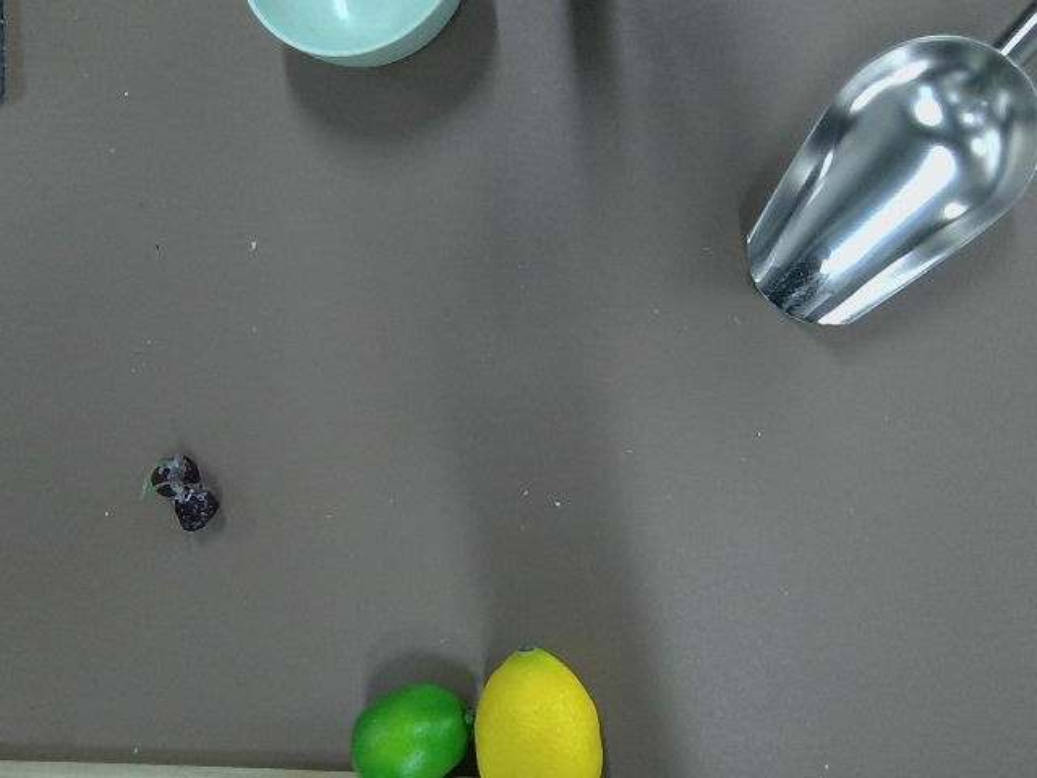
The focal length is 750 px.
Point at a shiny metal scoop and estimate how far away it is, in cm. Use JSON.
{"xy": [919, 154], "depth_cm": 36.9}
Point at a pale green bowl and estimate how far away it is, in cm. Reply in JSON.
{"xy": [354, 33], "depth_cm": 44.7}
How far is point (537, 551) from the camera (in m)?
0.43
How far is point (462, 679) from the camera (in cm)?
43.9
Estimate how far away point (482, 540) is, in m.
0.44
